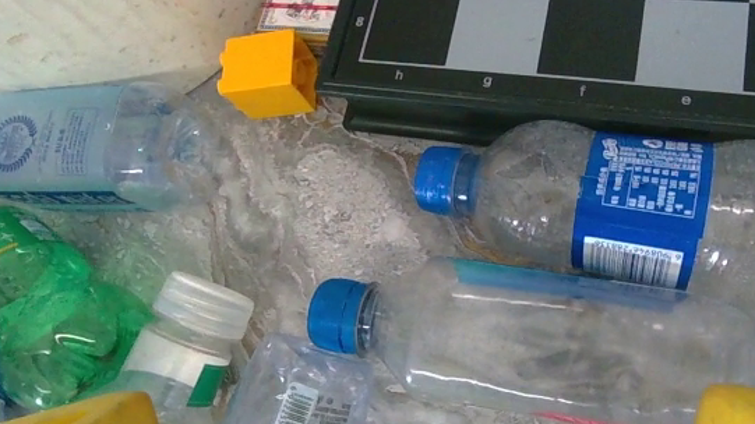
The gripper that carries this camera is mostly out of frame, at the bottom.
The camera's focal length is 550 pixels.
What forward advance puts the fingertips level with the yellow cube at (270, 69)?
Answer: The axial distance from the jaws to the yellow cube at (270, 69) is 20.5 centimeters.
Figure out the distance from the fingertips to the blue-labelled bottle at (741, 222).
Answer: The blue-labelled bottle at (741, 222) sits 13.6 centimeters from the gripper's fingertips.
For the hand to aim right at the yellow cube at (270, 69), up or down according to its camera?
Answer: Judging by the wrist camera, the tool tip reaches alignment with the yellow cube at (270, 69) by moving up.
Which side would I find the chessboard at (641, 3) on relative to my fingers, left or right?
Answer: The chessboard lies to the gripper's right.
Right or left: which way to slide the gripper toward the yellow cube at (270, 69)?
Answer: From the hand's current position, the yellow cube at (270, 69) is to the left.
Ignoring left-right and up-down, how far ahead of the fingers along the approach axis is the chessboard?
Answer: Along the gripper's pointing direction, the chessboard lies ahead of the fingertips by 17.3 centimeters.
